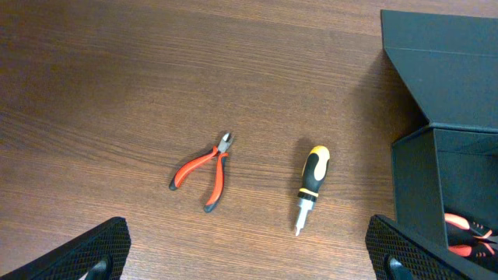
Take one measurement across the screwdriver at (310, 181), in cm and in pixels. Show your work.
Real size ≈ 11.2 cm
Endpoints: (295, 228), (323, 146)
Size in pixels = √((323 - 295)² + (228 - 146)²) = 87 px
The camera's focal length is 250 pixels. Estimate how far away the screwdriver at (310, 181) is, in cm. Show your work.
Depth = focal length × real size / size in pixels = 250 × 11.2 / 87 = 32.2 cm
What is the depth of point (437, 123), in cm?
28.6
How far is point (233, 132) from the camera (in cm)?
36.7
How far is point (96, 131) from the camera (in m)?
0.365
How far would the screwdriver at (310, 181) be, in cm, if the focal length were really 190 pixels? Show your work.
Depth = focal length × real size / size in pixels = 190 × 11.2 / 87 = 24.5 cm
